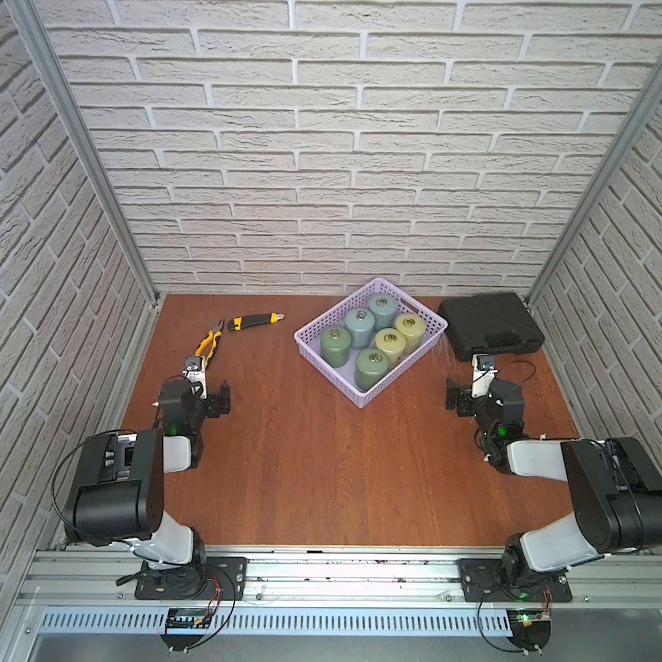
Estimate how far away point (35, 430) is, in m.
0.77
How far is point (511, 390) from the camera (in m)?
0.74
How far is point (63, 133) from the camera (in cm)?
84.3
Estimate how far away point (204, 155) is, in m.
0.93
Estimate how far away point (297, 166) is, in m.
0.95
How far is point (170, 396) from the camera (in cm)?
73.3
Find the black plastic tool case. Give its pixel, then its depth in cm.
(486, 324), 109.7 cm
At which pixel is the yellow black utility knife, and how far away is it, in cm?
(250, 319), 115.4 cm
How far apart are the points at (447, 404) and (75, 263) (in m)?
0.89
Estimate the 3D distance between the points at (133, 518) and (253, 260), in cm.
83.6
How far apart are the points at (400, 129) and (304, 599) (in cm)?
97.5
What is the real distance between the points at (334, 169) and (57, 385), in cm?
77.4
